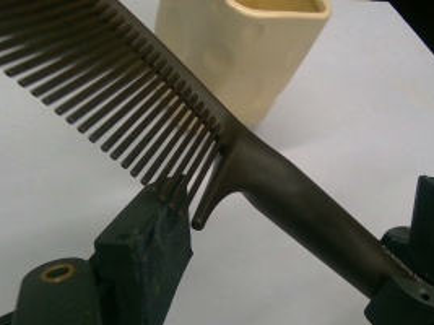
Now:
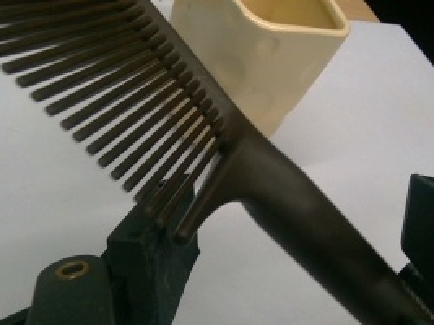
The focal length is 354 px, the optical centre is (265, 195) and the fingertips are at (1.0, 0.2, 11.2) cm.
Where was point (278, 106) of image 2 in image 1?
[267, 90]
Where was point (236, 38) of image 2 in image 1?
[222, 26]
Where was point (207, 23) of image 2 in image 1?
[193, 13]
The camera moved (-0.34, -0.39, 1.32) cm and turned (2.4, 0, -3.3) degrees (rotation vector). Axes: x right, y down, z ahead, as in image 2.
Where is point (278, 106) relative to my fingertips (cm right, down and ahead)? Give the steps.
In image 1: (267, 90)
Lens distortion: small
With the camera's turn undone = (267, 90) rotated by (-2.4, 0, 3.3) degrees = (273, 106)
Parallax in x = 273 - 278 = -5 px, too small to triangulate
Depth ≈ 23.7 cm
Right of the camera = (x - centre x) * depth / focal length = (278 - 265) * 23.7 / 354 = 0.9 cm
Down from the camera = (y - centre y) * depth / focal length = (106 - 195) * 23.7 / 354 = -6.0 cm
Offset = (right, down, depth) - fingertips = (0.9, -6.0, 23.7) - (1.0, 0.2, 11.2) = (-0.1, -6.2, 12.5) cm
Between the fingers? no
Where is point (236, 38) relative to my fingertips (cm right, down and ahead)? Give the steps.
In image 1: (222, 26)
Lens distortion: small
With the camera's turn undone = (222, 26) rotated by (-2.4, 0, 3.3) degrees = (232, 42)
Parallax in x = 232 - 236 = -4 px, too small to triangulate
Depth ≈ 17.6 cm
Right of the camera = (x - centre x) * depth / focal length = (236 - 265) * 17.6 / 354 = -1.4 cm
Down from the camera = (y - centre y) * depth / focal length = (38 - 195) * 17.6 / 354 = -7.8 cm
Offset = (right, down, depth) - fingertips = (-1.4, -7.8, 17.6) - (1.0, 0.2, 11.2) = (-2.4, -8.0, 6.4) cm
Between the fingers? no
